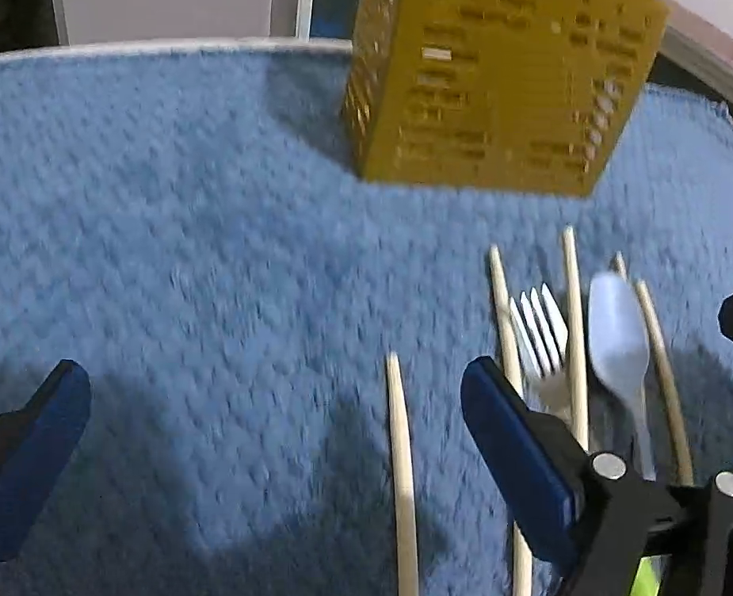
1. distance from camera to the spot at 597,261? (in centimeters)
24.6 cm
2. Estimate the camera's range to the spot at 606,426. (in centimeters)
18.5 cm
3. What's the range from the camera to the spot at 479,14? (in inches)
7.2 in
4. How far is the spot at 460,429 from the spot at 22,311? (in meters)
0.172 m
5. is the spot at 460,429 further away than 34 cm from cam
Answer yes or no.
no
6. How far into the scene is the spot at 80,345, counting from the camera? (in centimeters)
15.7 cm
